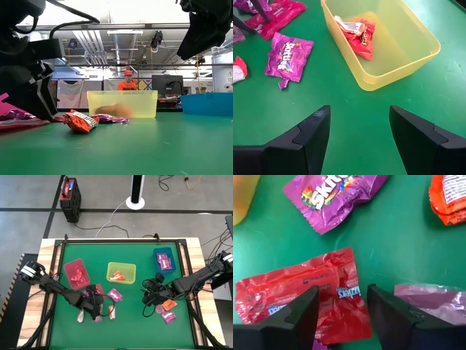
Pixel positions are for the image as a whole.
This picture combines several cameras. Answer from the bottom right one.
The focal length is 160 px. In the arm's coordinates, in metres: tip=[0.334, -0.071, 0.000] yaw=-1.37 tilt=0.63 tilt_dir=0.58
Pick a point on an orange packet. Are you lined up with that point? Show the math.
Orange packet: pixel (456, 197)
Where the gripper would land if lowered vertically: (344, 291)
Gap right in the picture ~ 0.072 m
Gap up in the picture ~ 0.055 m
Picture right, in the arm's axes = (cos(yaw), sin(yaw)) = (cos(-1.37), sin(-1.37)) = (0.199, -0.980)
Picture up, in the arm's axes = (-sin(yaw), cos(yaw)) = (0.980, 0.199)
Move = gap right * picture right + gap up * picture up = 0.072 * (0.199, -0.980) + 0.055 * (0.980, 0.199) = (0.068, -0.060) m
New position = tip + move = (0.334, -0.071) + (0.068, -0.060) = (0.402, -0.131) m
Length of the move = sqrt(0.068**2 + (-0.060)**2) = 0.091 m
Lined up (within 0.02 m)? 0.091 >= 0.02, so no
